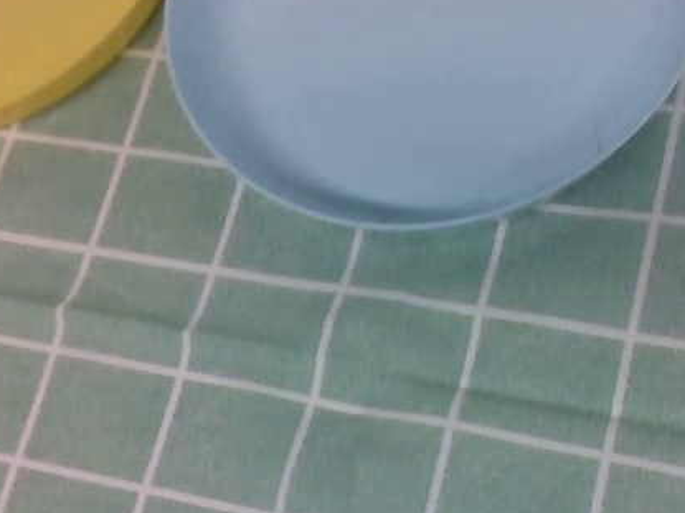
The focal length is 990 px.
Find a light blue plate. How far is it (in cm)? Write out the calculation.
Position in the image: (380, 96)
Edges: (180, 97), (664, 97)
Size in pixels = 664 - 180 = 484 px
True size ≈ 16.8 cm
Distance from the camera = focal length * true size / size in pixels = 990 * 16.8 / 484 = 34.4 cm
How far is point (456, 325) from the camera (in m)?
0.33
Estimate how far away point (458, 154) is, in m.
0.35
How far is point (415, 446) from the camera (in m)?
0.32
